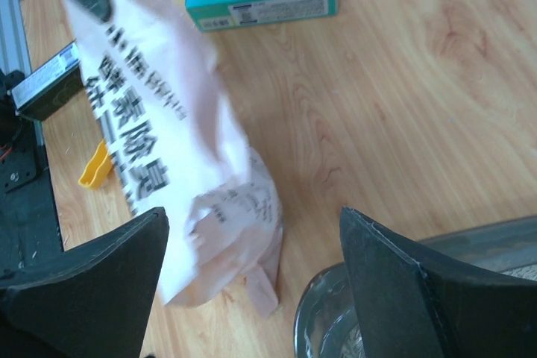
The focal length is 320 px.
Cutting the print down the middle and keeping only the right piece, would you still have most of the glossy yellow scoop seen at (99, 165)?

No

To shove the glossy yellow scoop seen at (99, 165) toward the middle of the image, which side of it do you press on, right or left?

Left

